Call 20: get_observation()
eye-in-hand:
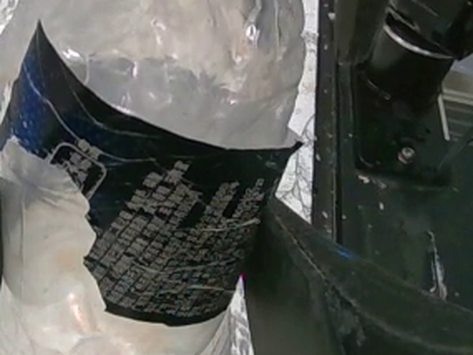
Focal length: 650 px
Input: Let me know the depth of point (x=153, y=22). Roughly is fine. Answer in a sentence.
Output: The picture puts point (x=153, y=22) at a depth of 9 cm.
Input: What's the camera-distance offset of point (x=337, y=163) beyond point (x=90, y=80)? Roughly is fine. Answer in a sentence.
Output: From the viewpoint, point (x=337, y=163) is farther than point (x=90, y=80) by approximately 41 cm.
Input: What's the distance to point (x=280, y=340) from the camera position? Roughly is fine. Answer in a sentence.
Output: Point (x=280, y=340) is at a depth of 11 cm.
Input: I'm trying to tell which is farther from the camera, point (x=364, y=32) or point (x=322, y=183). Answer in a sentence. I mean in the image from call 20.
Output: Of the two, point (x=364, y=32) and point (x=322, y=183), the farther is point (x=322, y=183).
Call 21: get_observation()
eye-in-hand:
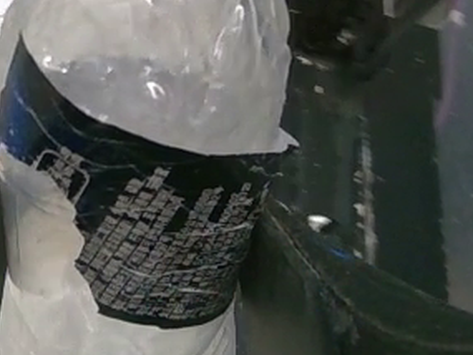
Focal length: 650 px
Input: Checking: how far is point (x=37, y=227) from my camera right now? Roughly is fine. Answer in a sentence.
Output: Measured from the camera, point (x=37, y=227) is 12 cm away.
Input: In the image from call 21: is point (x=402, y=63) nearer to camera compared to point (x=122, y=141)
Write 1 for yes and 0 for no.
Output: 0
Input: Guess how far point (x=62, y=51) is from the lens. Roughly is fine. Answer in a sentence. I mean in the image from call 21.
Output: The distance between the lens and point (x=62, y=51) is 10 cm.
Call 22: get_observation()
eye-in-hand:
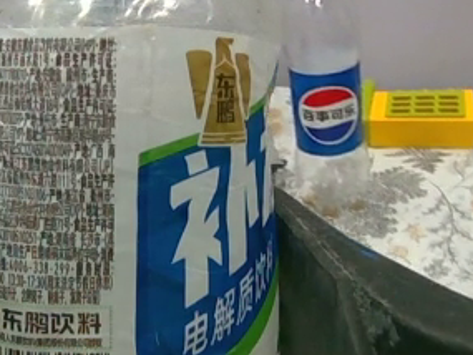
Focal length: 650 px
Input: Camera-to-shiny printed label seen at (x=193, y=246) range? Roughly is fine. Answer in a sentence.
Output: From the viewpoint of this photo, the shiny printed label seen at (x=193, y=246) is 11 cm away.
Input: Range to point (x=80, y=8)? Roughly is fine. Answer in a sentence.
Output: From the viewpoint of this photo, point (x=80, y=8) is 10 cm away.
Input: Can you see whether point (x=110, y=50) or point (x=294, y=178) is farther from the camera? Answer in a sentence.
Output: Of the pair point (x=110, y=50) and point (x=294, y=178), the one farther out is point (x=294, y=178).
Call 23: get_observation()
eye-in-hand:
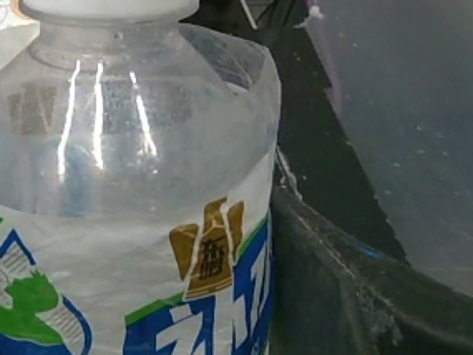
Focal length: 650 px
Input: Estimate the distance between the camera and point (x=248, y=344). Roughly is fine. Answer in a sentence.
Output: Point (x=248, y=344) appears at a camera distance of 12 cm.
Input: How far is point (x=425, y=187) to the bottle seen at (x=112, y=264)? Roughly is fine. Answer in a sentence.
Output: Going straight from point (x=425, y=187) to the bottle seen at (x=112, y=264) covers 40 cm.
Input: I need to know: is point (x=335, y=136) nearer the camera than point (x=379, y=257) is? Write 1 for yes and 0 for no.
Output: 0
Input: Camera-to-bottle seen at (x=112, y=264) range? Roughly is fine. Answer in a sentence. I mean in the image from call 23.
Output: The distance between the lens and the bottle seen at (x=112, y=264) is 10 cm.
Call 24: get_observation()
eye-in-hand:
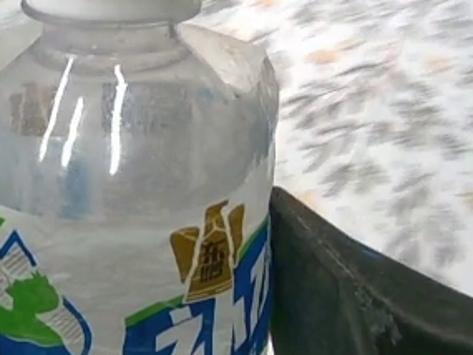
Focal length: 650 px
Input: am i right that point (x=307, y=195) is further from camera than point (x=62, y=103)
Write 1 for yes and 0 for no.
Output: 1
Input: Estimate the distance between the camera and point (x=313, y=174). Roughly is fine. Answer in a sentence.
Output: From the viewpoint of this photo, point (x=313, y=174) is 39 cm away.
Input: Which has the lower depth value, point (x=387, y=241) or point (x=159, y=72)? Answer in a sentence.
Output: In the depth comparison of point (x=387, y=241) and point (x=159, y=72), the closer one is point (x=159, y=72).
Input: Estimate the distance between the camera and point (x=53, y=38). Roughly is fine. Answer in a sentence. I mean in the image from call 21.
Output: Along the camera's viewing axis, point (x=53, y=38) is 10 cm out.
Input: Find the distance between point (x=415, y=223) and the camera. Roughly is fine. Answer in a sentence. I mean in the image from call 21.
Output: From where the picture was taken, point (x=415, y=223) is about 46 cm away.
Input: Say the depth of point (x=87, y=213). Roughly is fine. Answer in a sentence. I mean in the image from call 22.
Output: Seen from the camera, point (x=87, y=213) lies at a depth of 10 cm.
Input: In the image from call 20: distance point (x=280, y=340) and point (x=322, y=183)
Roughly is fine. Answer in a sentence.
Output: From point (x=280, y=340) to point (x=322, y=183) it is 38 cm.
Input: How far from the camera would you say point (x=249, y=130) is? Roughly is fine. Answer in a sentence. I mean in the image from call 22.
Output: In camera coordinates, point (x=249, y=130) has a depth of 11 cm.
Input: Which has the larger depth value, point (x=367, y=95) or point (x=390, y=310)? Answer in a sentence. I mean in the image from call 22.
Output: Of point (x=367, y=95) and point (x=390, y=310), the more remote from the camera is point (x=367, y=95).
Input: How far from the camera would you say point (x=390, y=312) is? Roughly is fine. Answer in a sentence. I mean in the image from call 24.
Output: In camera coordinates, point (x=390, y=312) has a depth of 8 cm.
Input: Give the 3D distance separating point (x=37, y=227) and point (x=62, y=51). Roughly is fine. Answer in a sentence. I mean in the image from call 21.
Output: Between point (x=37, y=227) and point (x=62, y=51), the distance is 4 cm.
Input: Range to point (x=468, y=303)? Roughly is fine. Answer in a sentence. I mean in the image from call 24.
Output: Point (x=468, y=303) sits 9 cm from the camera.
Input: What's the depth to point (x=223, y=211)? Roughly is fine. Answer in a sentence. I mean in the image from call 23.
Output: The picture puts point (x=223, y=211) at a depth of 11 cm.
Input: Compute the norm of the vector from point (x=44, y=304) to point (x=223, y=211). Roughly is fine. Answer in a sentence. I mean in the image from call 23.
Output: The distance of point (x=44, y=304) from point (x=223, y=211) is about 3 cm.
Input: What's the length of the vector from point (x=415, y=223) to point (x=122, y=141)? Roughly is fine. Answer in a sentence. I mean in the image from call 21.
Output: The actual distance between point (x=415, y=223) and point (x=122, y=141) is close to 39 cm.
